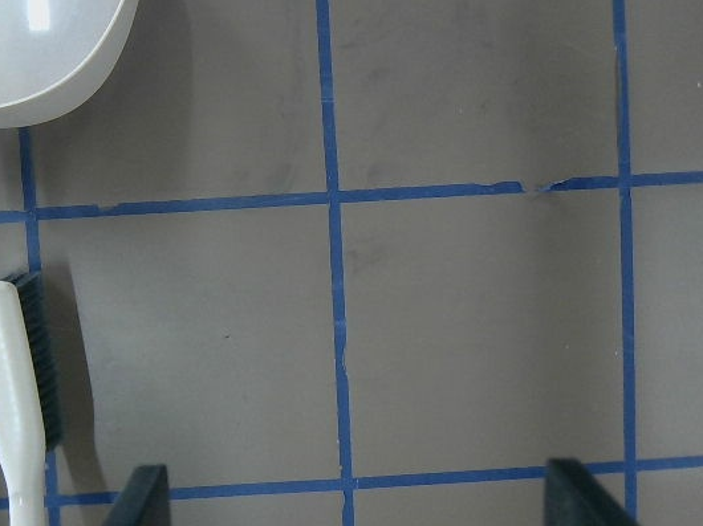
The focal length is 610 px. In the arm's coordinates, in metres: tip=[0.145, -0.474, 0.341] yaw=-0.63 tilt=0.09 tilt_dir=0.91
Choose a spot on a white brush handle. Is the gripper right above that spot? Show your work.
White brush handle: at (5, 366)
Where the gripper would land: (323, 324)
Offset right in the image ~ -0.233 m
Offset up in the image ~ -0.020 m
Image right, in the arm's axes = (cos(yaw), sin(yaw)) = (cos(-0.63), sin(-0.63)) = (0.808, -0.589)
Image up, in the arm's axes = (-sin(yaw), cos(yaw)) = (0.589, 0.808)
Move = offset right * image right + offset up * image up = -0.233 * (0.808, -0.589) + (-0.020) * (0.589, 0.808) = (-0.200, 0.121) m
Goal = tip + move = (0.145, -0.474) + (-0.200, 0.121) = (-0.055, -0.353) m
Length of the move = sqrt((-0.200)**2 + 0.121**2) = 0.234 m
Lined up (within 0.02 m)? 0.234 >= 0.02, so no
